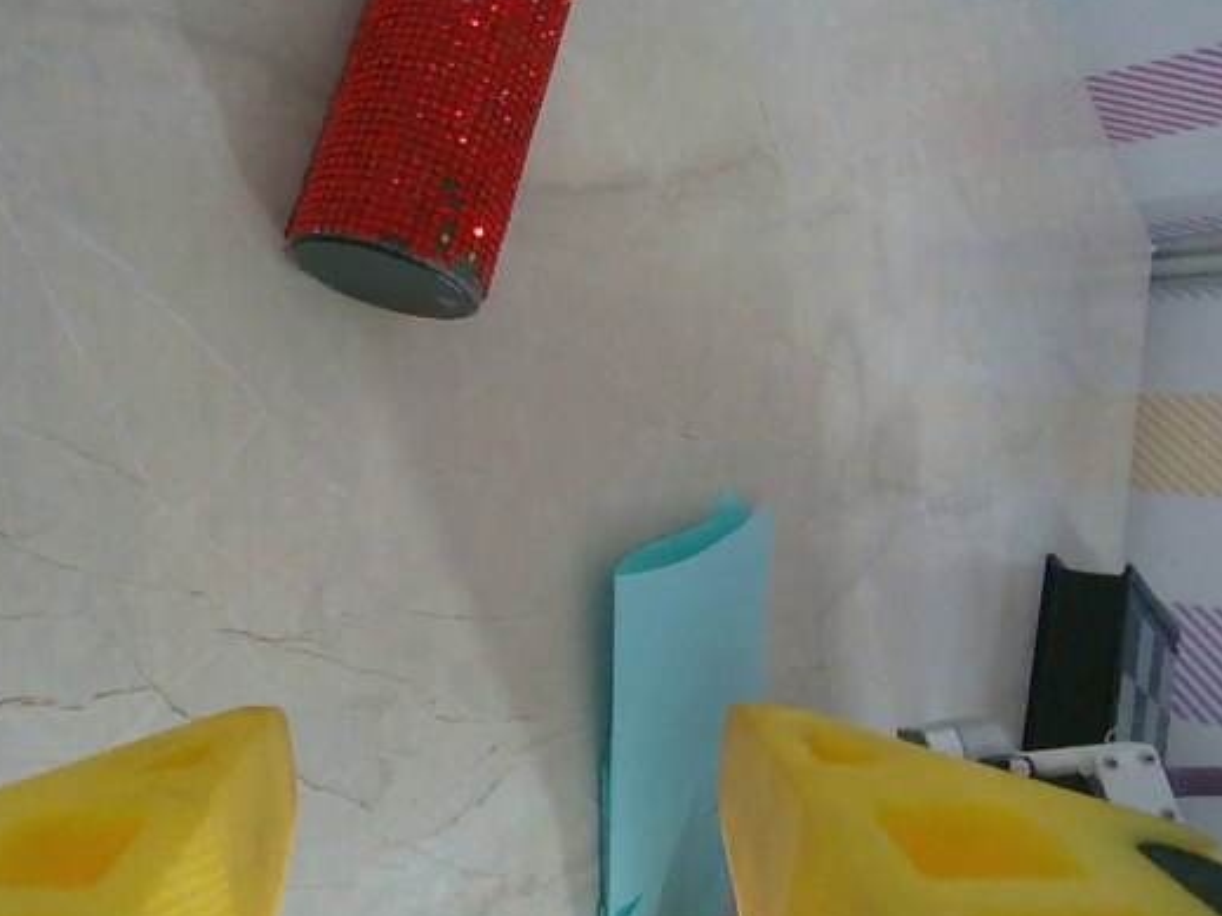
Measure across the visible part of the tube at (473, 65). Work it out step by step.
Actual size ≈ 3.8 cm
Edge pixels: (355, 31), (548, 87)
Size in the image = √((548 − 355)² + (87 − 31)²) = 201 px
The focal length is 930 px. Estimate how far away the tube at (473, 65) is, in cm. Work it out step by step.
Depth = focal length × actual size ÷ size in the image = 930 × 3.8 ÷ 201 = 17.6 cm
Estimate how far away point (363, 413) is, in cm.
19.6
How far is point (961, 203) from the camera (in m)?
0.449
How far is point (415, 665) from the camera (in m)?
0.207
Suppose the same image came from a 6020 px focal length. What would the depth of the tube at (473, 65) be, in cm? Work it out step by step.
Depth = focal length × actual size ÷ size in the image = 6020 × 3.8 ÷ 201 = 113.8 cm
